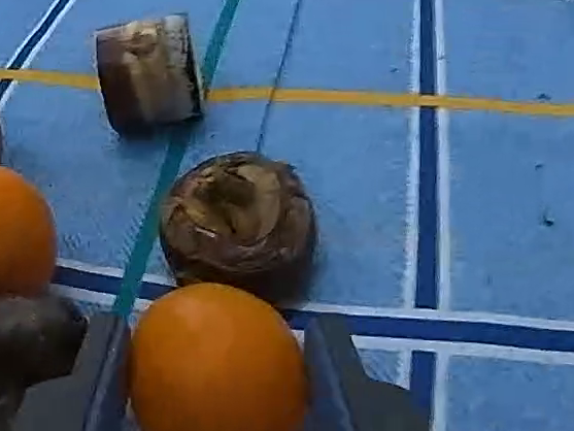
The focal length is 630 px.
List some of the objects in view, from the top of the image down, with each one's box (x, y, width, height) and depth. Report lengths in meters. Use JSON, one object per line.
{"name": "brown cylindrical object", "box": [94, 13, 109, 122], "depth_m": 0.184}
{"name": "brown dried fruit", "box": [160, 152, 157, 152], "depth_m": 0.144}

